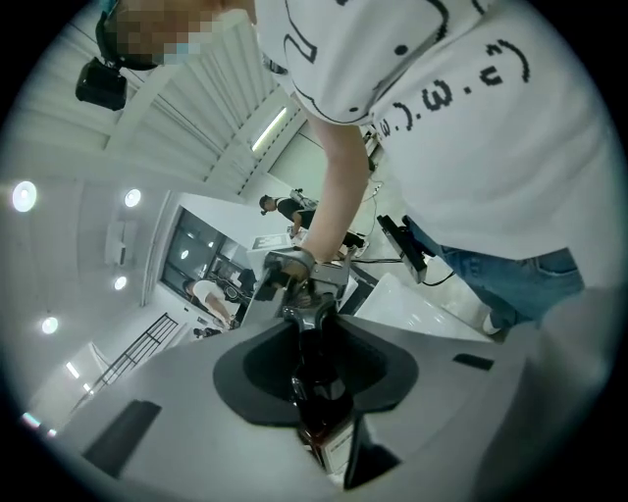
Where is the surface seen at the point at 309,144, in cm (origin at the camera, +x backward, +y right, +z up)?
(-432.0, -6.9, 335.6)

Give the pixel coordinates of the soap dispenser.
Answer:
[319,398]

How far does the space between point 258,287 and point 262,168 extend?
495.8 cm

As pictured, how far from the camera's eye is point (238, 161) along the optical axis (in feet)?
9.841

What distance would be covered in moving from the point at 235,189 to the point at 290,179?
1700 millimetres

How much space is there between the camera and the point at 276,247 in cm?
20.8

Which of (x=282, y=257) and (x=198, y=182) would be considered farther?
(x=198, y=182)

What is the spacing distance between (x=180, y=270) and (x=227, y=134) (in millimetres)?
5069

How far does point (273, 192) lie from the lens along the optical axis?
4.408 meters

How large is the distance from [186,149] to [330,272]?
254.4 cm

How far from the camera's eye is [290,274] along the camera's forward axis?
0.617ft

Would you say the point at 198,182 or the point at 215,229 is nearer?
the point at 198,182

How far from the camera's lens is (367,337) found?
62 mm

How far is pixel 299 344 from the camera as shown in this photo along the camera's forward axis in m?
0.084

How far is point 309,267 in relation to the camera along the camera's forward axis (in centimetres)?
19.5

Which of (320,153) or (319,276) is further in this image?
(320,153)

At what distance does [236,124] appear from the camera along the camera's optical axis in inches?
78.69

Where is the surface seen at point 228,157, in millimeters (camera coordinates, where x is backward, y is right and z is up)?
(-2414, -1639, 1741)
